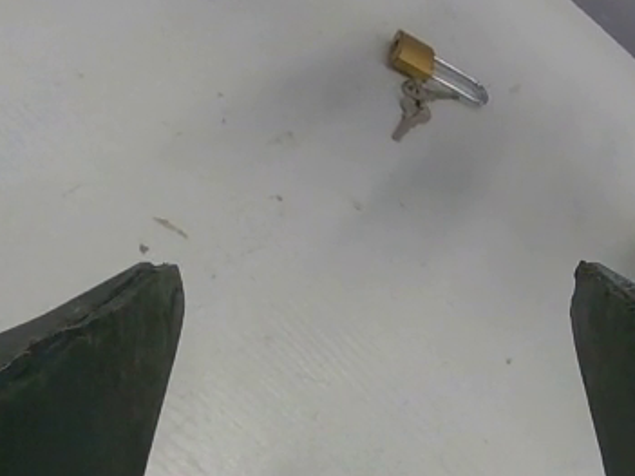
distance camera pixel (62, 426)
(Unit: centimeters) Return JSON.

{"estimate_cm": 10.1}

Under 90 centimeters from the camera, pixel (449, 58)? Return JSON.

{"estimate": true}

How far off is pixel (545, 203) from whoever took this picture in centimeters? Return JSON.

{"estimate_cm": 43.1}

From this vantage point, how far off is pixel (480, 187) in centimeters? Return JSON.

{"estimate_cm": 40.9}

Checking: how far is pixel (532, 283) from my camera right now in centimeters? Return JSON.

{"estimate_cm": 38.4}

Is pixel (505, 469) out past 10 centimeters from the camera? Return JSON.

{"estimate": true}

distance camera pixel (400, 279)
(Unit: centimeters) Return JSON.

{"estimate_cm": 34.1}

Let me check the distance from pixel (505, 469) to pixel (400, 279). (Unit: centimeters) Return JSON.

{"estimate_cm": 9.7}

